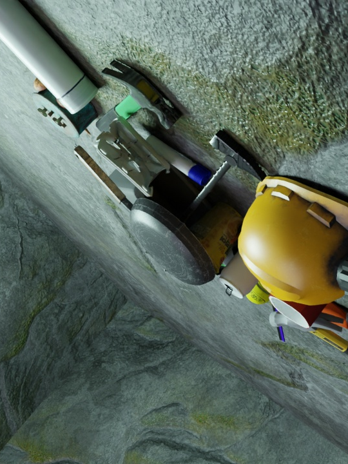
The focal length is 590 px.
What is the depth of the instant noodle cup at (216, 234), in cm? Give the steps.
Opposite edges: (204, 250), (241, 216)
True size ≈ 9.3 cm
Size in pixels = √((241 - 204)² + (250 - 216)²) = 50 px
Distance = focal length · true size / size in pixels = 590 · 9.3 / 50 = 109.7 cm
